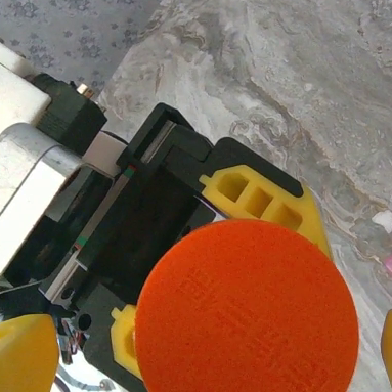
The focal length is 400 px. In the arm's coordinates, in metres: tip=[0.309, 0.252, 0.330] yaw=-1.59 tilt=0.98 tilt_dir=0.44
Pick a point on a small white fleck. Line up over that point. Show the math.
Small white fleck: at (382, 221)
Where the gripper would land: (219, 330)
Error right in the picture ≈ -0.017 m, after correcting for the viewing angle (in raw pixels, the point is right of the landing spot)
Error up in the picture ≈ 0.103 m
Picture right, in the arm's axes = (cos(yaw), sin(yaw)) = (cos(-1.59), sin(-1.59)) = (-0.019, -1.000)
Picture up, in the arm's axes = (-sin(yaw), cos(yaw)) = (1.000, -0.019)
Move = error right × picture right + error up × picture up = -0.017 × (-0.019, -1.000) + 0.103 × (1.000, -0.019) = (0.103, 0.015) m
New position = tip + move = (0.309, 0.252) + (0.103, 0.015) = (0.412, 0.267) m
Distance to move = √(0.103² + 0.015²) = 0.104 m
Lined up before moving (within 0.02 m)? 0.104 ≥ 0.02, so no
